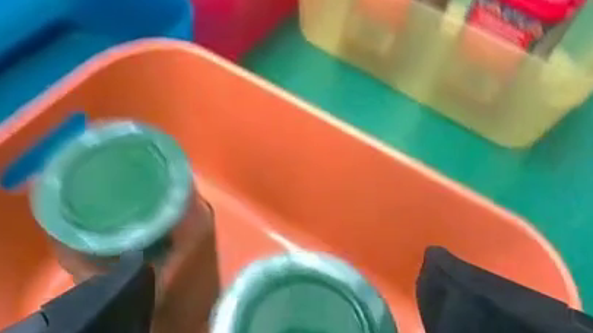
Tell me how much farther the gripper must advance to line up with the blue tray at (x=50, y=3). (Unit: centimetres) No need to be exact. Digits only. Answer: 23
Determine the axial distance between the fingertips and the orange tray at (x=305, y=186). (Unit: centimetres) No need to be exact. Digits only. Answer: 11
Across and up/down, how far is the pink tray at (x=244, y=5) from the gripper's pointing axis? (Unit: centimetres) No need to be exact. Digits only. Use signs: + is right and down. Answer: (-1, -6)
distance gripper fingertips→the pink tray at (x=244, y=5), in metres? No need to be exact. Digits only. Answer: 0.22
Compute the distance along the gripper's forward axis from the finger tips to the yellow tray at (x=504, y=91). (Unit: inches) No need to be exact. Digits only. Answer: 6
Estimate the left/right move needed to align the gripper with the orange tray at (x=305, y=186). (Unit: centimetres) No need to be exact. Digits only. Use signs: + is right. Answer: 2
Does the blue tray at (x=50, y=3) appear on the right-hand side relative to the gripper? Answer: no
